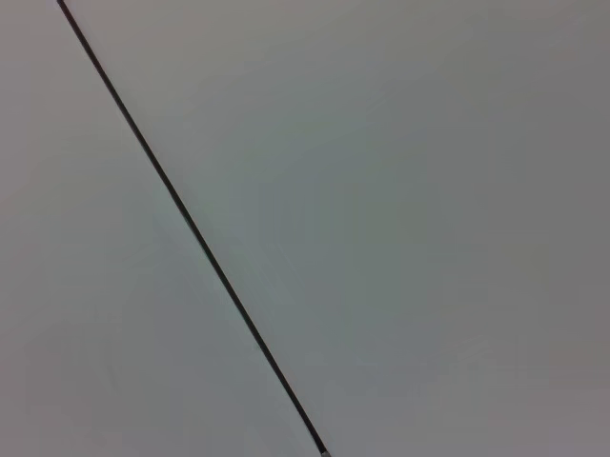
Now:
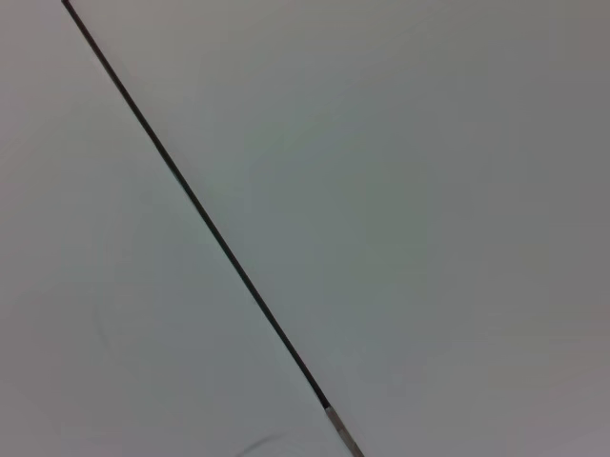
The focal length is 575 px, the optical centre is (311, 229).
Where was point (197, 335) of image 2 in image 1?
[201, 375]
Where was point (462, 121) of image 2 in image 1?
[460, 181]
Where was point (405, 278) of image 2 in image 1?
[402, 328]
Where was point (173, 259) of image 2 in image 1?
[182, 301]
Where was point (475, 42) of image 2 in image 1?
[474, 107]
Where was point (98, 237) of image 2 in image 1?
[112, 278]
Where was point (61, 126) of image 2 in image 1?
[83, 172]
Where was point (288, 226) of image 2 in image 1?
[291, 273]
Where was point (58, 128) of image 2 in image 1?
[80, 174]
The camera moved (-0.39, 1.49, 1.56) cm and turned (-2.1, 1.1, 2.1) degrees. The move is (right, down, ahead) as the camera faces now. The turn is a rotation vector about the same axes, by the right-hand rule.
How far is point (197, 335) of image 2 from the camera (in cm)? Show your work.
Same point in image 1: (201, 375)
Lens distortion: small
With the camera's turn undone = (201, 375) rotated by (2.1, -1.1, -2.1) degrees = (196, 357)
Disparity in y = 357 - 335 = 22 px
Pixels from centre = 357 - 229 = 128 px
Depth = (focal length × move down - pixels from centre × move ahead) / disparity = (575 × 1.49 - 128 × 1.56) / 22 = (856.75 - 199.68) / 22 = 657.07 / 22 = 29.9 cm
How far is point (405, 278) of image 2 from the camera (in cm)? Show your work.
Same point in image 1: (402, 328)
Lens distortion: small
With the camera's turn undone = (402, 328) rotated by (2.1, -1.1, -2.1) degrees = (393, 303)
Disparity in y = 303 - 278 = 25 px
Pixels from centre = 303 - 229 = 74 px
Depth = (focal length × move down - pixels from centre × move ahead) / disparity = (575 × 1.49 - 74 × 1.56) / 25 = (856.75 - 115.44) / 25 = 741.31 / 25 = 29.7 cm
